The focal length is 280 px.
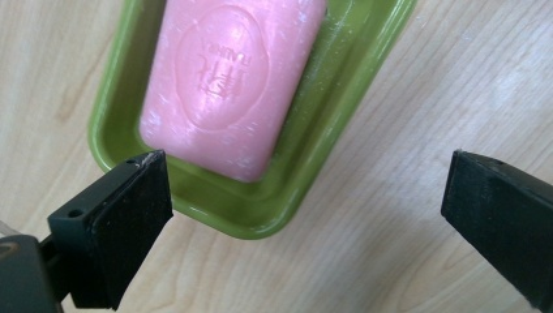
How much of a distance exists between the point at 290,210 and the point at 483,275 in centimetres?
12.6

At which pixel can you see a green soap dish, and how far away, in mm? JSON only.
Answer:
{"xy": [326, 124], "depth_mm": 116}

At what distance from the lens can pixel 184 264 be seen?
17.4 cm

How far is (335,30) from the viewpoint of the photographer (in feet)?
0.404

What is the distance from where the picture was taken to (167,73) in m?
0.100

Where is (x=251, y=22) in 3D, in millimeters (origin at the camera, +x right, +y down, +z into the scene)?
(-8, -43, 90)

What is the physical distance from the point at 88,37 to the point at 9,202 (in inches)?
4.59

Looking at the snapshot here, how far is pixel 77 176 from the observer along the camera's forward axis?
162mm

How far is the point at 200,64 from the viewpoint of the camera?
0.097 meters

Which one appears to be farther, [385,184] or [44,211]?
[44,211]

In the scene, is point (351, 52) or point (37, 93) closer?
point (351, 52)

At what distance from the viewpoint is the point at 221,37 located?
0.305 ft

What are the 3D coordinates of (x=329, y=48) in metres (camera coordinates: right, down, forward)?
(0.023, -0.048, 0.126)

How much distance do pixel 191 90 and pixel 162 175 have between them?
0.032 metres

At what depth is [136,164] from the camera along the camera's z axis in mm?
78

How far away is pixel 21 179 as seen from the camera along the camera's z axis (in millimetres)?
166

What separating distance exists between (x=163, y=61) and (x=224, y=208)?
6.6cm

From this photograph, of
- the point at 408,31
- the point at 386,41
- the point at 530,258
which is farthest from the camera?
the point at 408,31
